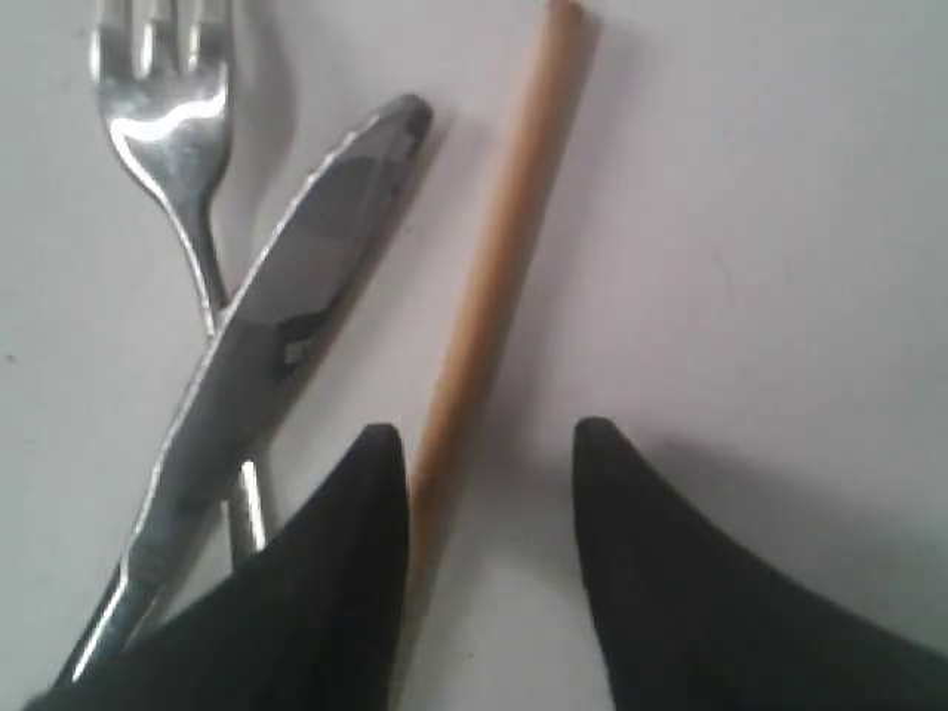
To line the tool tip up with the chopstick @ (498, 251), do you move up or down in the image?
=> up
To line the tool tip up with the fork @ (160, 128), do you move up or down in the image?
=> up
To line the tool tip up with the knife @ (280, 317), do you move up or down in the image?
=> up
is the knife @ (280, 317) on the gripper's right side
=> No.
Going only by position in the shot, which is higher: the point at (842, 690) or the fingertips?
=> The fingertips.
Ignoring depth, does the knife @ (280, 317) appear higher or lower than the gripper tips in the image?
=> Higher.
